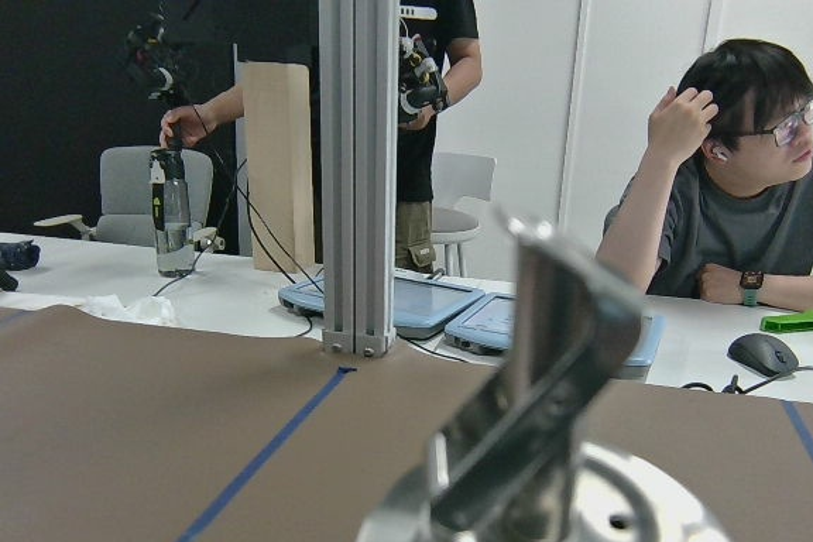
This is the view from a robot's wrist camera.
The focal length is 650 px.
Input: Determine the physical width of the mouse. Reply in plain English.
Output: To fit around the mouse, the fingers should spread 3.6 inches.
